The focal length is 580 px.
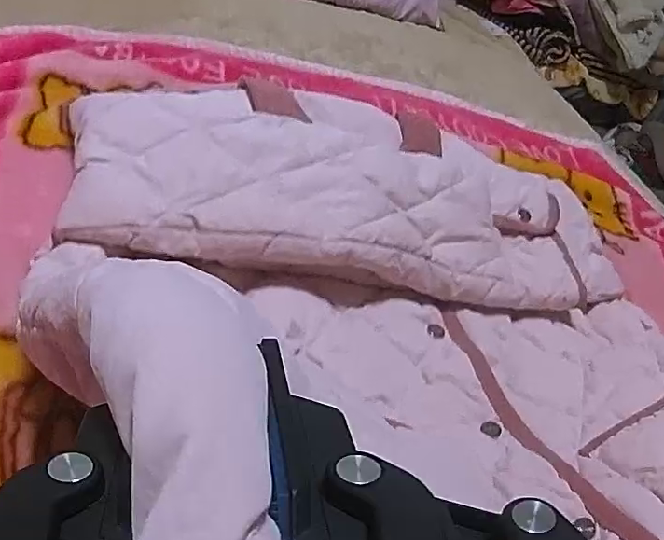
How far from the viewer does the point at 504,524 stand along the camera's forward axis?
0.075 meters

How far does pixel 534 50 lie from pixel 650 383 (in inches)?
60.94

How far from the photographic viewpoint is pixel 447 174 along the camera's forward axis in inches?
19.41

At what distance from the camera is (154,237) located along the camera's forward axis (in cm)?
35.5

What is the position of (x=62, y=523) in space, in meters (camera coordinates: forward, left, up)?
(0.068, 0.035, -0.036)

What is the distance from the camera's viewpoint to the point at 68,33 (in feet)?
2.185

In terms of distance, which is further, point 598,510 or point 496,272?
point 496,272

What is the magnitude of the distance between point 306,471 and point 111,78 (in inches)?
24.32

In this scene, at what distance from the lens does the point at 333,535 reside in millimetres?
74

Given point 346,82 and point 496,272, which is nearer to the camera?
point 496,272

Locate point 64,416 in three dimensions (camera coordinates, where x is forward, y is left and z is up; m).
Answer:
(0.288, 0.145, -0.085)

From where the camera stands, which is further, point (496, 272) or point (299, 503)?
point (496, 272)

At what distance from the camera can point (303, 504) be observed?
79 millimetres

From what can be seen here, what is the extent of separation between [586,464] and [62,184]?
0.458 m

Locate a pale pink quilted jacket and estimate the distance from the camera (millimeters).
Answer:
(446, 299), 434 millimeters

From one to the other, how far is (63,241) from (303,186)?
17.5cm

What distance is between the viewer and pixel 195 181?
0.389 metres

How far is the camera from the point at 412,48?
3.773 feet
